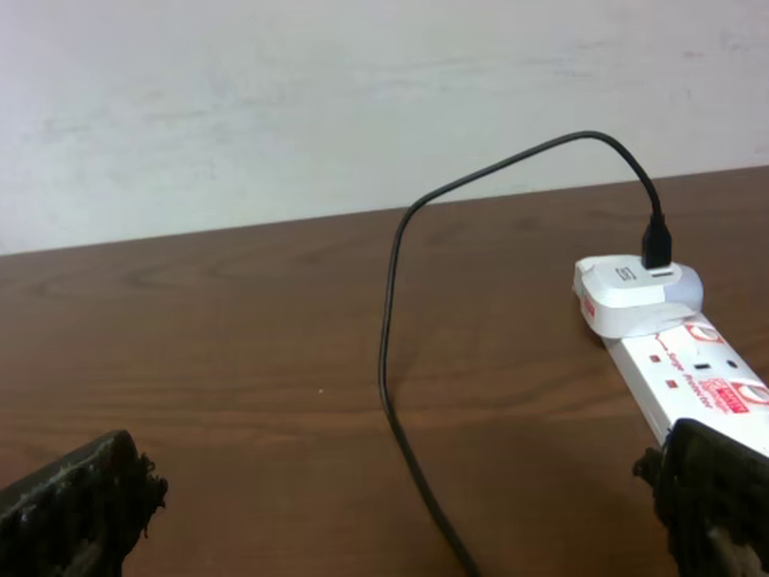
Q1. Would the black plug be cut away before the middle if you cropped the photo bit by bit from its left side?
A1. no

Q2. Is the black plug closer to the image's left edge than to its right edge?
A2. no

